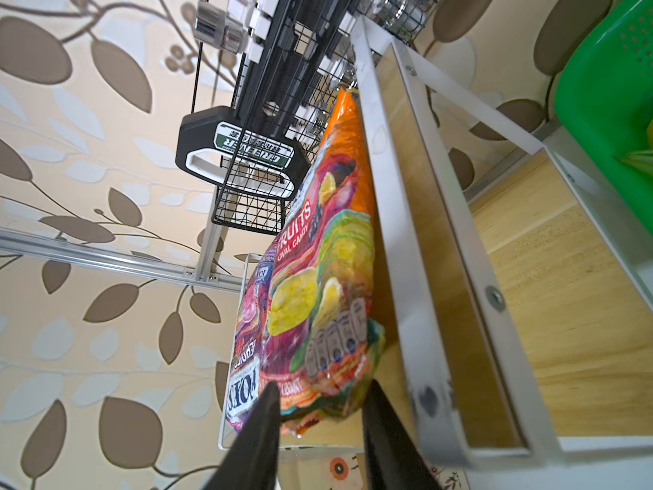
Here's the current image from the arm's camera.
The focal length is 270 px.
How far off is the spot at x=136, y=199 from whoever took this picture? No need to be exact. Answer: Looks like 21 inches.
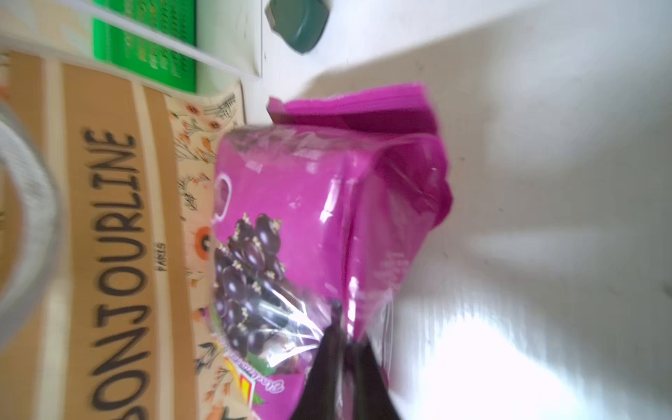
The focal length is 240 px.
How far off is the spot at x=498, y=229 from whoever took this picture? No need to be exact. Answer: Looks like 4 inches.
